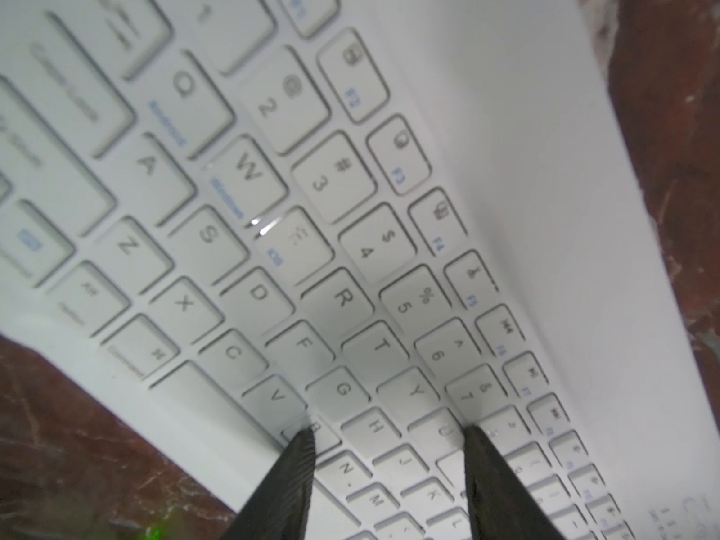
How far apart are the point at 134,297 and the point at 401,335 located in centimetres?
6.8

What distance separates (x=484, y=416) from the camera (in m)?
0.088

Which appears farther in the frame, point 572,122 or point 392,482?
point 392,482

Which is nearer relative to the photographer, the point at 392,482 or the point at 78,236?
the point at 78,236

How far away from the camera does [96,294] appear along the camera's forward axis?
8.1cm

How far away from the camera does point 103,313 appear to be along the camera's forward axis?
8.3cm

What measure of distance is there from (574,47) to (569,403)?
0.282ft

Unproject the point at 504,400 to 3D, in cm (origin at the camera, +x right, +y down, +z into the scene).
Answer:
(4.2, 3.6, 8.5)

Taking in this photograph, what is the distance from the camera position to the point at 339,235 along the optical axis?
0.237ft

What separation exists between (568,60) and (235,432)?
12.3 centimetres

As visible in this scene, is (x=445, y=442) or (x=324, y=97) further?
(x=445, y=442)

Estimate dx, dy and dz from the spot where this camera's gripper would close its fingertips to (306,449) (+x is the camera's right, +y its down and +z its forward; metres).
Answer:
(-0.024, -0.003, -0.007)

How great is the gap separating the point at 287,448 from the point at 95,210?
0.236 ft

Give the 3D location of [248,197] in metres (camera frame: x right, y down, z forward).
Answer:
(-0.025, -0.015, 0.070)

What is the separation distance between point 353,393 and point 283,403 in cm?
2.1

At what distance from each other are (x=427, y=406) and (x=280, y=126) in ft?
0.256

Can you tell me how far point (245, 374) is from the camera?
0.286 ft

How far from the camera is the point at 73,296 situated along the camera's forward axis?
8.2 cm

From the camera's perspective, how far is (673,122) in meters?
0.062

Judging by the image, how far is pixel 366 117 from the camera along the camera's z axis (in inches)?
2.49

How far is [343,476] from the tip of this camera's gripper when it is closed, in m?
0.019

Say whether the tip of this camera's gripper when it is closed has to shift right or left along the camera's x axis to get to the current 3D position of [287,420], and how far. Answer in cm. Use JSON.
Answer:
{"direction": "left", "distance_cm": 3.0}

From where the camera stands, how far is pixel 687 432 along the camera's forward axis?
0.086 meters

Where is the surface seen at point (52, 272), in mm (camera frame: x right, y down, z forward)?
(-74, 1, 80)

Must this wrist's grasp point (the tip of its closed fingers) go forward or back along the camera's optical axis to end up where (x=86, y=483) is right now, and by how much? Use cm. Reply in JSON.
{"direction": "forward", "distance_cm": 2.1}
